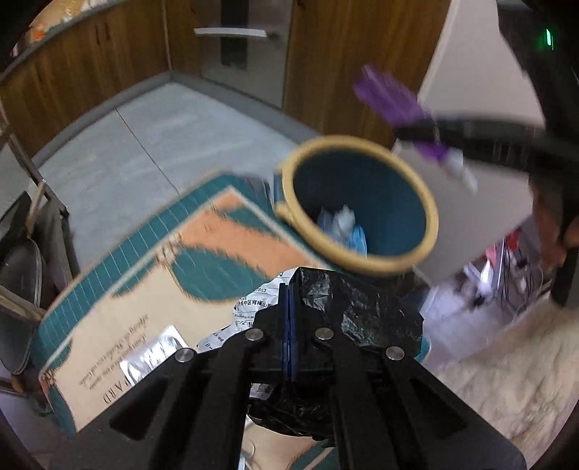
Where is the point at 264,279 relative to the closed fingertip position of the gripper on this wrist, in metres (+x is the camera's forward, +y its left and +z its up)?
(0.131, 0.026, -0.016)

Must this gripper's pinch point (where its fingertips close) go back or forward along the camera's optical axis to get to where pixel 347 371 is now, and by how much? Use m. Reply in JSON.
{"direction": "back", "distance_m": 0.073}

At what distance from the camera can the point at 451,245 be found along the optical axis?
420mm

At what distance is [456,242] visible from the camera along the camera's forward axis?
15.92 inches

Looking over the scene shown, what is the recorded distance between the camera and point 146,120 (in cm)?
83.8

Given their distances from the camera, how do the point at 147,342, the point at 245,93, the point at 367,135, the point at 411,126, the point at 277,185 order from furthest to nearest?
the point at 245,93 → the point at 367,135 → the point at 277,185 → the point at 147,342 → the point at 411,126

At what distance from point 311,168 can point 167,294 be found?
0.989 feet

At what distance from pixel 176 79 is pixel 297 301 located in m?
1.618

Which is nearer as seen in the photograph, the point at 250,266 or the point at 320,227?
the point at 250,266

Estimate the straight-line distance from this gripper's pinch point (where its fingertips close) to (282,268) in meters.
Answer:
0.138

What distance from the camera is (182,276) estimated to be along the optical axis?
253 mm

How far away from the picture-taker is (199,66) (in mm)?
824

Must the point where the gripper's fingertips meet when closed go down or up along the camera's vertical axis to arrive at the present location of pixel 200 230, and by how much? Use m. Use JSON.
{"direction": "up", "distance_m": 0.044}

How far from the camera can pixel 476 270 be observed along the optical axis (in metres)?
0.476

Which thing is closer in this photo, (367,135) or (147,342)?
(147,342)

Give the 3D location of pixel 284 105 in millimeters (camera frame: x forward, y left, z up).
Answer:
(673, 10, 456)

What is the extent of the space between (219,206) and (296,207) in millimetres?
110

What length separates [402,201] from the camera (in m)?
0.383

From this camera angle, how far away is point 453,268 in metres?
0.447

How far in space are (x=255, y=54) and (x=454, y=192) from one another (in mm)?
750

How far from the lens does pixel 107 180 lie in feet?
2.037

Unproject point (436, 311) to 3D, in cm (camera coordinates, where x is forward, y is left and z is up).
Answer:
(49.3, -41.4, -20.7)

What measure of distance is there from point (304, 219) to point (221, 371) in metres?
0.226

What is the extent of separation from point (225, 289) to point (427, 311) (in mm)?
529

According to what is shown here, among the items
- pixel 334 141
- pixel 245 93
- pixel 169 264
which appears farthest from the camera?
pixel 245 93

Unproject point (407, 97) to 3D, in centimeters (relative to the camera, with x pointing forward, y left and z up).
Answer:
(12.7, -9.2, 10.7)

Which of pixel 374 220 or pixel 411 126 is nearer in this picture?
pixel 411 126
